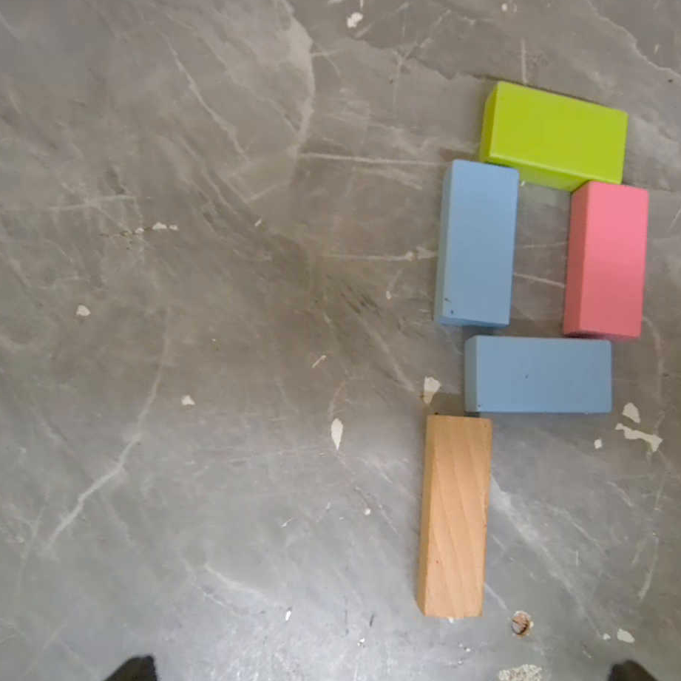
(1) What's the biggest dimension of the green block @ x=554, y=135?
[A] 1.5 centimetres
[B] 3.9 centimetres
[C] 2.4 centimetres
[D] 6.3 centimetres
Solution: D
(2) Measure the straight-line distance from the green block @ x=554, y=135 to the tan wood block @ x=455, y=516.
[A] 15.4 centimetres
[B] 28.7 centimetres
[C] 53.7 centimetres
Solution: A
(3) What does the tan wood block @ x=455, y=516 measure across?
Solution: 2.7 centimetres
